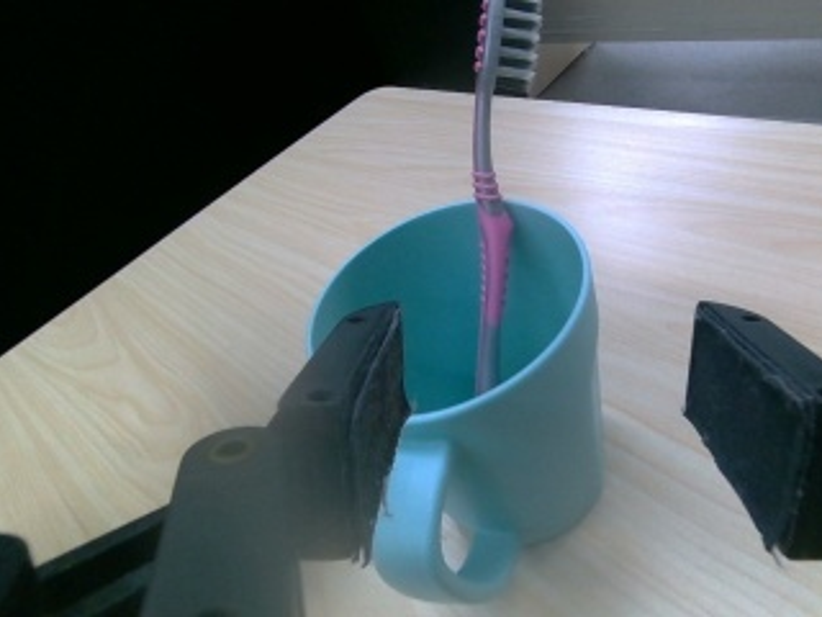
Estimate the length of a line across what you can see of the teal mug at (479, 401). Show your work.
Actual span: about 11.9 cm
Endpoints: (423, 213), (522, 546)
Span in the image = sqrt((522 - 423)^2 + (546 - 213)^2) = 347 px
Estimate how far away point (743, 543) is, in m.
0.18
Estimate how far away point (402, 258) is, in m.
0.20
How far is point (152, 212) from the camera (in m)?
0.93
